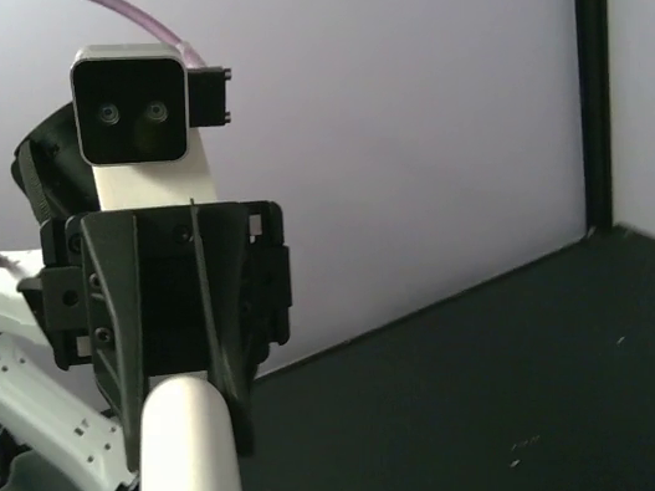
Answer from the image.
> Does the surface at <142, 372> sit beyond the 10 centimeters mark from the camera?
Yes
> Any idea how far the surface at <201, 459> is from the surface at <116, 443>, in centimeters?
40.5 centimeters
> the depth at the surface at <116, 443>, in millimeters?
471 millimeters
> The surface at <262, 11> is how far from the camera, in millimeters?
652 millimeters
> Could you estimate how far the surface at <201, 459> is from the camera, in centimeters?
12.4 centimeters
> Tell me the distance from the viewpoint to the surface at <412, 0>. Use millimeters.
718 millimeters
